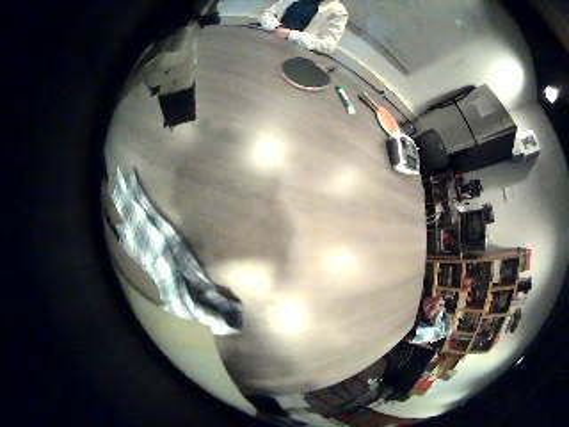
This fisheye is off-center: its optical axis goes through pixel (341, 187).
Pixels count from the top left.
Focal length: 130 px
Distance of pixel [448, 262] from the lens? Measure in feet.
About 4.2 feet.

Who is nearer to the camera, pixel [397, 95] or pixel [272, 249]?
Pixel [272, 249].

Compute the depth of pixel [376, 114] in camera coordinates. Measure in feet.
About 1.6 feet.

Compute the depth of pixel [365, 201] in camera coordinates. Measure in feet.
About 1.1 feet.

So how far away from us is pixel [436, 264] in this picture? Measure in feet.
About 4.6 feet.

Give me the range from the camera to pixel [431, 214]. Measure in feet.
About 5.8 feet.

